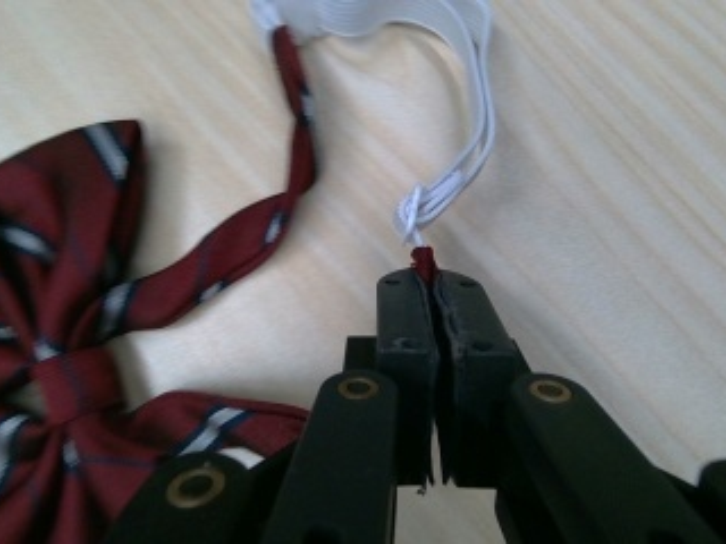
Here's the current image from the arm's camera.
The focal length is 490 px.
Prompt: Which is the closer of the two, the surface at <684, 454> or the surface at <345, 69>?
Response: The surface at <684, 454>

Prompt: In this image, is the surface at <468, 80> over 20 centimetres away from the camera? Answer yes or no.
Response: No

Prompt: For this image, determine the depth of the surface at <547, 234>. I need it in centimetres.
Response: 12.3 centimetres

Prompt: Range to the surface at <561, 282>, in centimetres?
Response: 12.1 centimetres

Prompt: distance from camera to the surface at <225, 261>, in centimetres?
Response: 12.7 centimetres

